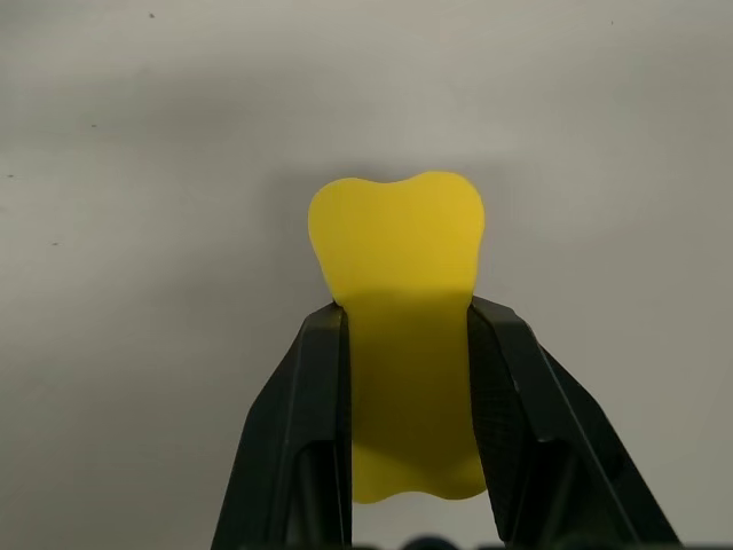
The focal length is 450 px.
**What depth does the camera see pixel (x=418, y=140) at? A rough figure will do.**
about 13 centimeters

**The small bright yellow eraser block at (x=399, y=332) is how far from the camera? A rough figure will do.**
about 9 centimeters

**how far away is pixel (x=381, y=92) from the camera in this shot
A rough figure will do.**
about 13 centimeters

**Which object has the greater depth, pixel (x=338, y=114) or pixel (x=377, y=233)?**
pixel (x=338, y=114)

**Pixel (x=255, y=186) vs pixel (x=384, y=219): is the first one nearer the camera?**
no

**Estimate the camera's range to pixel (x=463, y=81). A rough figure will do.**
about 13 centimeters

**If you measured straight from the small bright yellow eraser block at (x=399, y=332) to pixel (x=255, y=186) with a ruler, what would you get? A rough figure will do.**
about 6 centimeters

